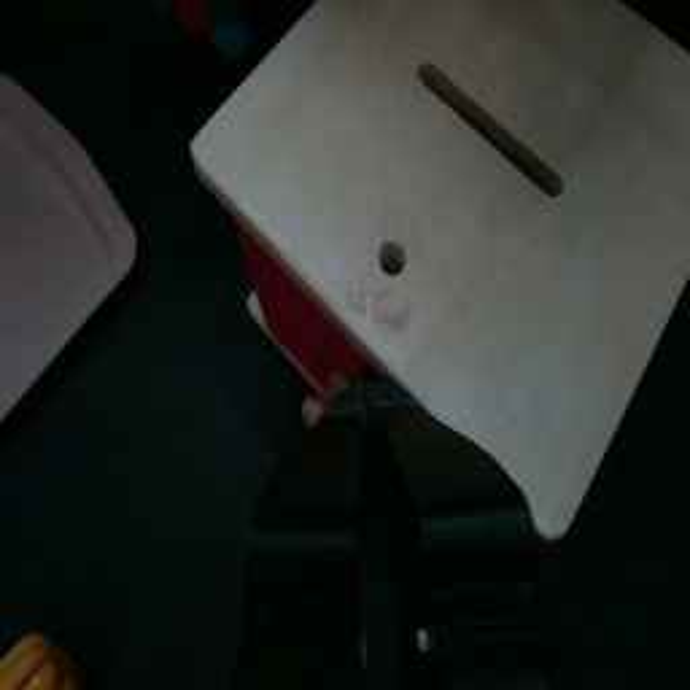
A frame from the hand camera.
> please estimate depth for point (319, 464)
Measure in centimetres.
About 8.9 cm.
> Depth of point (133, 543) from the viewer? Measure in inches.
About 8.6 in.
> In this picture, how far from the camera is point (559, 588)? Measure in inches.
About 8.6 in.
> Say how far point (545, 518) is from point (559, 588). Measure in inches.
About 4.9 in.
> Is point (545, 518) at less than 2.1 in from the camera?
No.
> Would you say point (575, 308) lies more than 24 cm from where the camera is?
No.
